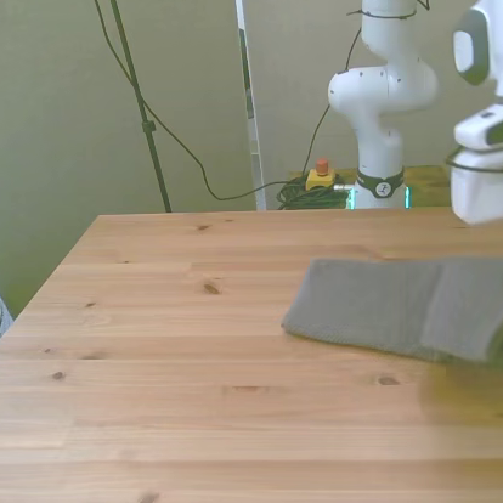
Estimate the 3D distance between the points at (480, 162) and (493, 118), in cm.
4.8
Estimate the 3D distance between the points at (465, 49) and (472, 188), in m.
0.16
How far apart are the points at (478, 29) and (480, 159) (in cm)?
14.0
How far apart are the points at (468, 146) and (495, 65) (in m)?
0.09
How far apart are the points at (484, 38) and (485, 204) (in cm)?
17.3
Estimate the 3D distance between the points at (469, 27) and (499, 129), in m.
0.13
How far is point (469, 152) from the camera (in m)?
0.51
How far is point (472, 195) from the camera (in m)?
0.50
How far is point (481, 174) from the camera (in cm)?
49.6
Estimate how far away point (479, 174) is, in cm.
49.4
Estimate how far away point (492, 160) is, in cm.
48.6
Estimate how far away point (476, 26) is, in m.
0.50
